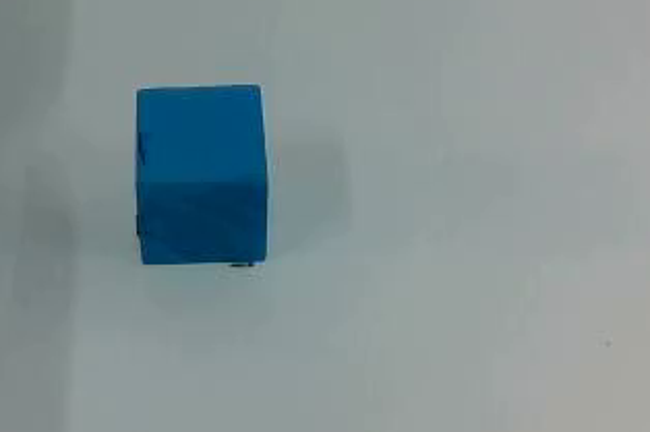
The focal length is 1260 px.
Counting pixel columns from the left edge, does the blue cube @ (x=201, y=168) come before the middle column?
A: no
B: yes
B
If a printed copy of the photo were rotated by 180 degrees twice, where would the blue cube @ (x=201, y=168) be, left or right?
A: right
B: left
B
